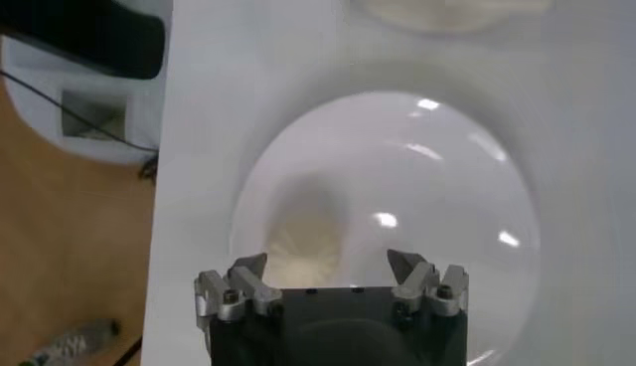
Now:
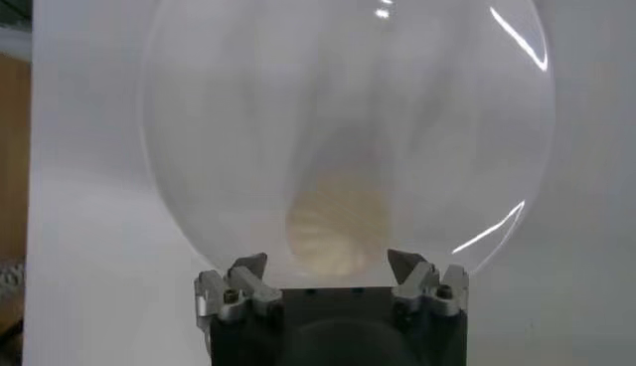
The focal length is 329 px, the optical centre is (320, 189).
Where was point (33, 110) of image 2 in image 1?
[151, 252]
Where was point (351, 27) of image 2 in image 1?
[378, 182]
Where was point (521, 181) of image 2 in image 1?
[520, 292]
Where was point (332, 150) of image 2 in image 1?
[368, 272]
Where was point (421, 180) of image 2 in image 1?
hidden
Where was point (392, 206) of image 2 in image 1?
hidden
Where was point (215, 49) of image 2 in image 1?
[281, 205]
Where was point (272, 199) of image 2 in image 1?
hidden
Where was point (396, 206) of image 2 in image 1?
hidden
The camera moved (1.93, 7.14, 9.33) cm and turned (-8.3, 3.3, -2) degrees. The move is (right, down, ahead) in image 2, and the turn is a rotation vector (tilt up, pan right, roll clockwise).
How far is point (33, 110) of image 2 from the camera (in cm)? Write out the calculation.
Same point in image 1: (151, 252)
Lens distortion: small
Without the rotation = (151, 252) rotated by (8.3, -3.3, 2) degrees = (128, 198)
Parallax in x = 128 - 33 = 95 px
Pixels from centre = 128 - 320 = -192 px
Depth = (focal length * move right - pixels from centre * move ahead) / parallax = (329 * 1.93 - (-192) * 9.33) / 95 = (634.97 - (-1791.36)) / 95 = 2426.33 / 95 = 25.5 cm
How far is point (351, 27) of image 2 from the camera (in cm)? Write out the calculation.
Same point in image 1: (378, 182)
Lens distortion: small
Without the rotation = (378, 182) rotated by (8.3, -3.3, 2) degrees = (360, 136)
Parallax in y = 136 - 27 = 109 px
Pixels from centre = 136 - 189 = -53 px
Depth = (focal length * move down - pixels from centre * move ahead) / parallax = (329 * 7.14 - (-53) * 9.33) / 109 = (2349.06 - (-494.49)) / 109 = 2843.55 / 109 = 26.1 cm
